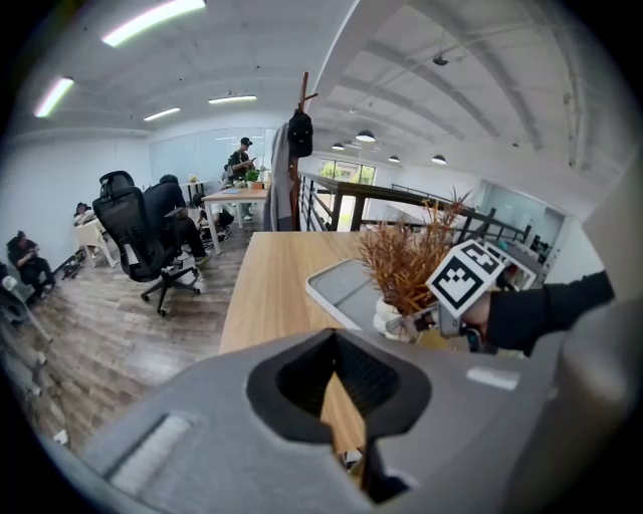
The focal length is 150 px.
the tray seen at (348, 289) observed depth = 403 mm
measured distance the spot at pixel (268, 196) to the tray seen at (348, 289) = 805 mm
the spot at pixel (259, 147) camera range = 3599 mm
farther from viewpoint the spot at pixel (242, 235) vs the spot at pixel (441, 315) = the spot at pixel (242, 235)
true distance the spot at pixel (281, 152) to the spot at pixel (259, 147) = 4126 mm
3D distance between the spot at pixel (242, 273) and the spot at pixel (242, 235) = 2131 mm
